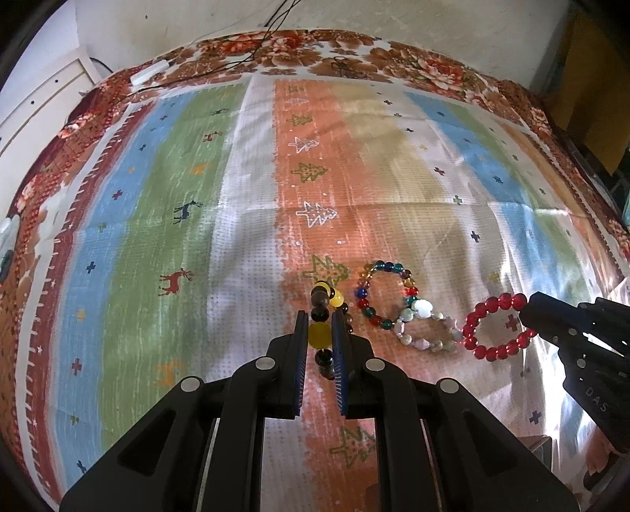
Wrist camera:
I want to know how far pixel 397,84 is from the camera.
It's about 50.6 cm away.
Figure out whether the striped cloth at 177,221 or pixel 364,87 is nearer the camera.
The striped cloth at 177,221, by the look of it.
quick q: pixel 179,302 under 9 cm from the cam? Reply YES or NO.
NO.
Pixel 178,163 — depth?
Estimated at 27.6 cm.
Range to pixel 350,210?
It's roughly 25.6 cm from the lens.
Checking: how far is pixel 510,162 from my camera right now?
It's about 38.6 cm away.
